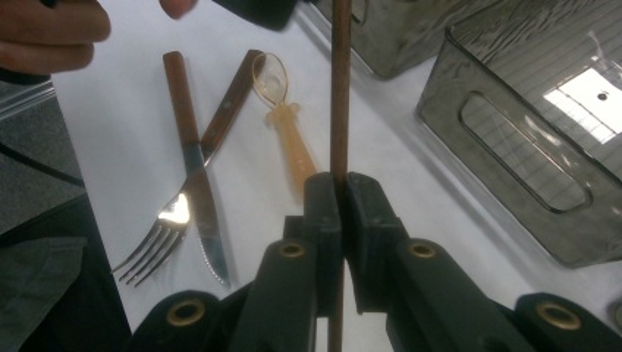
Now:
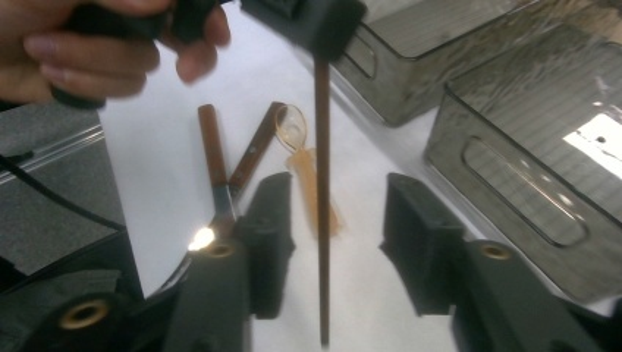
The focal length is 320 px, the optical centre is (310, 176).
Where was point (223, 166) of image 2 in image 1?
[194, 123]
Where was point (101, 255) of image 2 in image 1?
[67, 220]
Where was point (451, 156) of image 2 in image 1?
[446, 113]
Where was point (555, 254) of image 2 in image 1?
[549, 219]
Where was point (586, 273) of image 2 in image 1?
[580, 238]
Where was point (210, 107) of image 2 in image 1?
[177, 55]
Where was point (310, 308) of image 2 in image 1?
hidden
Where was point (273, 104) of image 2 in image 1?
[250, 53]
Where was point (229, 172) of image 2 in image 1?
[201, 130]
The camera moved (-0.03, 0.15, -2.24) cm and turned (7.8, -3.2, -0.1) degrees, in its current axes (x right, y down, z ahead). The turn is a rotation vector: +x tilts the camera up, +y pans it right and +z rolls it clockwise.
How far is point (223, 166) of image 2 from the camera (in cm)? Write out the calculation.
Same point in image 1: (194, 123)
Lens distortion: small
With the camera's turn undone = (194, 123) rotated by (-7.8, 3.2, 0.1) degrees = (215, 167)
Disparity in x = 215 - 223 = -8 px, too small to triangulate
Depth ≈ 27.8 cm
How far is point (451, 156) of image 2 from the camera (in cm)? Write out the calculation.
Same point in image 1: (446, 113)
Lens distortion: small
With the camera's turn undone = (446, 113) rotated by (-7.8, 3.2, 0.1) degrees = (465, 157)
Disparity in x = 465 - 451 = 14 px
Pixels from centre = 465 - 310 = 155 px
Depth = (focal length * move right - pixels from centre * move ahead) / disparity = (320 * (-0.03) - 155 * (-2.24)) / 14 = (-9.6 - (-347.2)) / 14 = 337.6 / 14 = 24.1 cm
